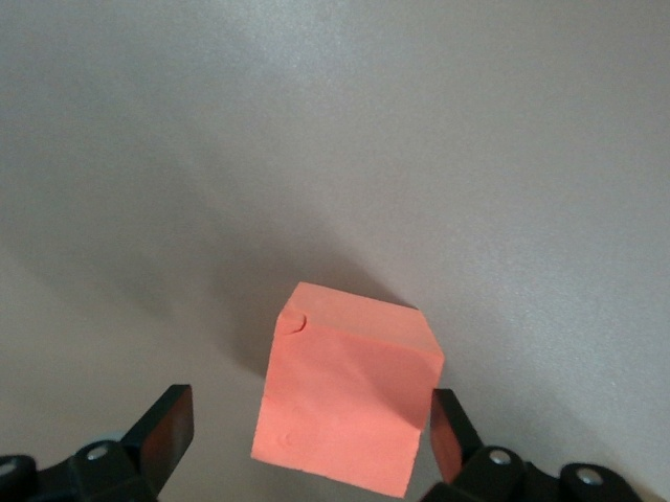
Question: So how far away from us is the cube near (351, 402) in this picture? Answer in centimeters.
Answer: 14.9 cm

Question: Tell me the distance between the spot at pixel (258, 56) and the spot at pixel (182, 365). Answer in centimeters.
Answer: 16.1 cm

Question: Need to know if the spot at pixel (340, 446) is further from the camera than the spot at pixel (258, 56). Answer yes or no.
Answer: No

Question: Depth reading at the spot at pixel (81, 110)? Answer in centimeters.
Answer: 19.9 cm

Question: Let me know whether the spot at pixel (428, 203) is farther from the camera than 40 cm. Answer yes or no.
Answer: No

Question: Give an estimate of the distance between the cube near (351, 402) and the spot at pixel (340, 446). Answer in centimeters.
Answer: 1.8 cm

